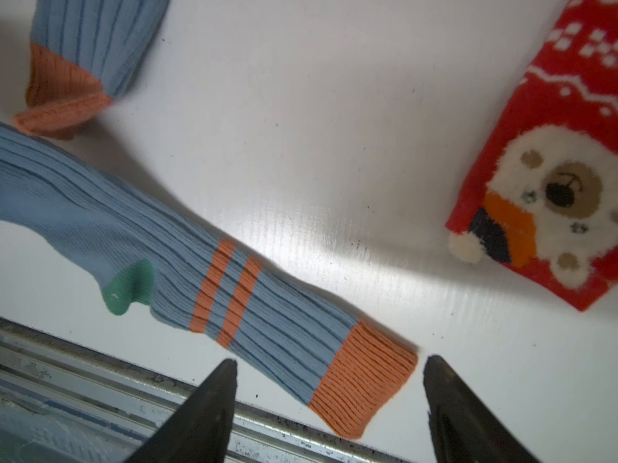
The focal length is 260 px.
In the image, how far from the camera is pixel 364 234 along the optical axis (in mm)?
137

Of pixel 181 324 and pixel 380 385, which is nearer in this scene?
pixel 380 385

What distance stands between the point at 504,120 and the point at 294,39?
98 millimetres

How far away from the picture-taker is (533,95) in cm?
9.6

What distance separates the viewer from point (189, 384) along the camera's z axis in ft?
0.68

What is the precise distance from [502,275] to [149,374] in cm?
26.1

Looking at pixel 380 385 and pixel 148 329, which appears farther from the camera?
pixel 148 329

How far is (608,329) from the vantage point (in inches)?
4.67

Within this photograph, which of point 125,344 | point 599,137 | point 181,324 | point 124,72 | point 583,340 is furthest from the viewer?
point 125,344

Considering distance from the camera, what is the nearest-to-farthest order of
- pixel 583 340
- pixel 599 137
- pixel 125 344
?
pixel 599 137
pixel 583 340
pixel 125 344

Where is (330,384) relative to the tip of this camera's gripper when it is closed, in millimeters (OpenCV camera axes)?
(8, 39, 67)

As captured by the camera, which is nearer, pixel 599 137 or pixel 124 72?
pixel 599 137

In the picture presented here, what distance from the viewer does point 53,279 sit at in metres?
0.21

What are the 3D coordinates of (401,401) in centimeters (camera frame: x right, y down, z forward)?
(5.8, 9.8, 15.9)

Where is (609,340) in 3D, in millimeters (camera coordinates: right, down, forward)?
(148, 50, 120)

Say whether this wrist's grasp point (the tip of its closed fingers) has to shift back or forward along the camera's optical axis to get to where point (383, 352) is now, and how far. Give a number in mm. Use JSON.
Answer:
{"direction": "forward", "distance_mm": 55}

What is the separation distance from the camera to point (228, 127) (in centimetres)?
14.0

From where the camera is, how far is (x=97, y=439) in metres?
0.26

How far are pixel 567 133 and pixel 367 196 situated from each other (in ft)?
0.27

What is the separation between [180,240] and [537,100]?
18.5 cm

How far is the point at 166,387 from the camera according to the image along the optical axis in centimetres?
21.3

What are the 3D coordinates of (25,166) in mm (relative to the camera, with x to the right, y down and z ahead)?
(-165, -36, 160)

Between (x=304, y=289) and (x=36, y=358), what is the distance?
10.89 inches

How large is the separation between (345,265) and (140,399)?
0.695 feet

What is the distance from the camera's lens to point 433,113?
0.11m

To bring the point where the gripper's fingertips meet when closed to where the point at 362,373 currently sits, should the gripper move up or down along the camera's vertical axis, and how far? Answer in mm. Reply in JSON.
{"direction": "down", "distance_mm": 29}

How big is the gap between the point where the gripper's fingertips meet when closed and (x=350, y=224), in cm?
7.0
